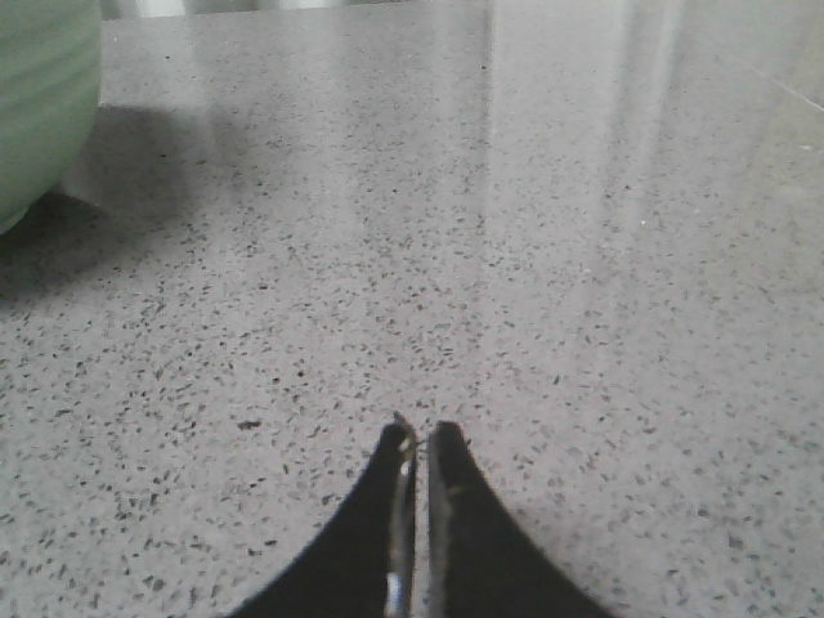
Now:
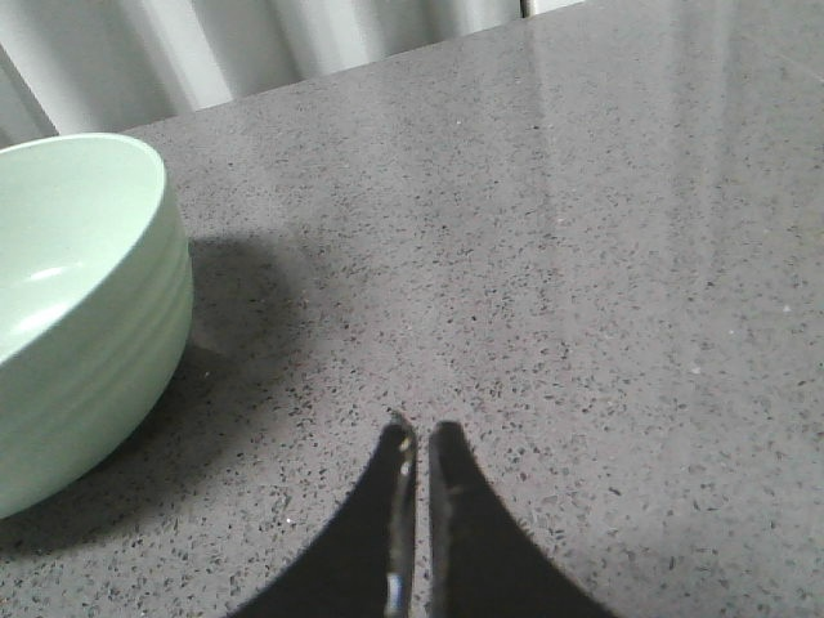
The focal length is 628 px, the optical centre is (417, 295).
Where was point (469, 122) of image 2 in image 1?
[419, 57]
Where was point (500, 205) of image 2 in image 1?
[438, 115]
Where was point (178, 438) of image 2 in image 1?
[50, 249]
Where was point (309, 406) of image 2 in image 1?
[204, 237]
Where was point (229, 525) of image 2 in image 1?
[89, 320]
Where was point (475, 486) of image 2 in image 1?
on the gripper
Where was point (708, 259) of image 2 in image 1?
[628, 171]
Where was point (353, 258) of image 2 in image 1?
[279, 136]
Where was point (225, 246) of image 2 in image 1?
[145, 114]
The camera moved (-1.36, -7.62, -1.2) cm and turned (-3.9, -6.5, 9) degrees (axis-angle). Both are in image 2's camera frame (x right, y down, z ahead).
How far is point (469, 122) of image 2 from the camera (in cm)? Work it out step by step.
In image 1: (419, 57)
Lens distortion: small
With the camera's turn undone = (419, 57) rotated by (3.9, 6.5, -9) degrees = (449, 3)
Disparity in y = 3 - 122 = -119 px
Pixels from centre = 3 - 295 = -292 px
Depth = (focal length * move down - pixels from centre * move ahead) / disparity = (628 * (-7.62) - (-292) * (-1.2)) / (-119) = (-4785.36 - 350.4) / (-119) = -5135.76 / (-119) = 43.2 cm
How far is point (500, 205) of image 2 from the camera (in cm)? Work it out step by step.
In image 1: (438, 115)
Lens distortion: small
With the camera's turn undone = (438, 115) rotated by (3.9, 6.5, -9) degrees = (478, 59)
Disparity in y = 59 - 205 = -146 px
Pixels from centre = 59 - 295 = -236 px
Depth = (focal length * move down - pixels from centre * move ahead) / disparity = (628 * (-7.62) - (-236) * (-1.2)) / (-146) = (-4785.36 - 283.2) / (-146) = -5068.56 / (-146) = 34.7 cm
